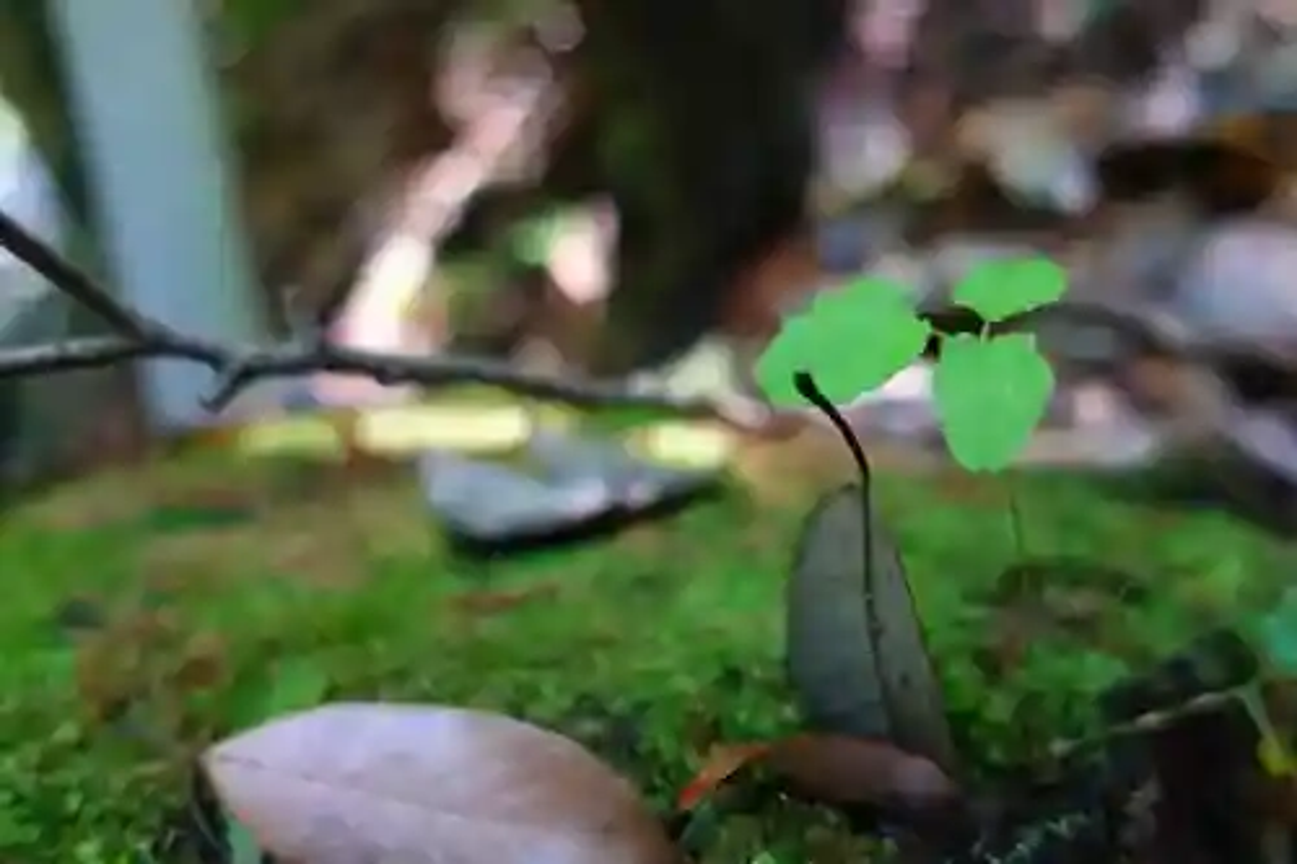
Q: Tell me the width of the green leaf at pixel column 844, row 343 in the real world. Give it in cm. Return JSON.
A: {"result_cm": 0.9}
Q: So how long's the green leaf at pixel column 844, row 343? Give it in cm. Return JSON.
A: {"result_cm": 1.5}
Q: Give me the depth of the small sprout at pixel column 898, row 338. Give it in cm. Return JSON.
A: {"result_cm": 23.9}
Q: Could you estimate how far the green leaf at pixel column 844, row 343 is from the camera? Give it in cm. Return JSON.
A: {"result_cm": 24.1}
